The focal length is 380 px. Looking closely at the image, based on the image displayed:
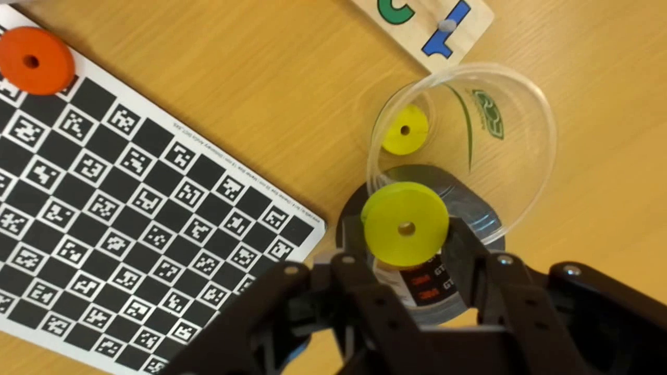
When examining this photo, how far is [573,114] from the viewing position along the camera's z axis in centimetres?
30.6

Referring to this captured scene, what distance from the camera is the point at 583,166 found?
1.069ft

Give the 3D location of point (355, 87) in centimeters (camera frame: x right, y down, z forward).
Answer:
(1.4, -7.2, 26.8)

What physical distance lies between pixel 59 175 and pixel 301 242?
0.552ft

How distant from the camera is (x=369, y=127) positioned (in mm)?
281

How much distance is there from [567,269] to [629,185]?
29.5 cm

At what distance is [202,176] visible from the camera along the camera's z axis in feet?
0.872

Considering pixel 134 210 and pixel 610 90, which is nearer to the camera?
pixel 134 210

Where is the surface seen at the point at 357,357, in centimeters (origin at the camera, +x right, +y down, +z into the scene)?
(0.5, 3.9, 8.8)

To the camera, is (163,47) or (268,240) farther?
(268,240)

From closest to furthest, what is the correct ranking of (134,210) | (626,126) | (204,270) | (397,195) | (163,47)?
(397,195) < (163,47) < (134,210) < (204,270) < (626,126)

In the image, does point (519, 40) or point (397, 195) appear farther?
point (519, 40)

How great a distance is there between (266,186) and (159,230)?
0.267 feet

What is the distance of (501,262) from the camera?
0.125m

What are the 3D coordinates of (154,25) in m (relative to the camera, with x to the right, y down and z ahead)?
(-0.110, -0.101, 0.234)

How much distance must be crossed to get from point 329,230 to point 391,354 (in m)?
0.231

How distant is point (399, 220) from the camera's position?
15.8 cm

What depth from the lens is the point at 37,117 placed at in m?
0.234

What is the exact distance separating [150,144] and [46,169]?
0.215ft

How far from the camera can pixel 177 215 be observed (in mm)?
271

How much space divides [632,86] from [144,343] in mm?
435

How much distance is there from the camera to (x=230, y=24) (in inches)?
9.46

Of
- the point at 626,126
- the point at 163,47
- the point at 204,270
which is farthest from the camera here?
the point at 626,126
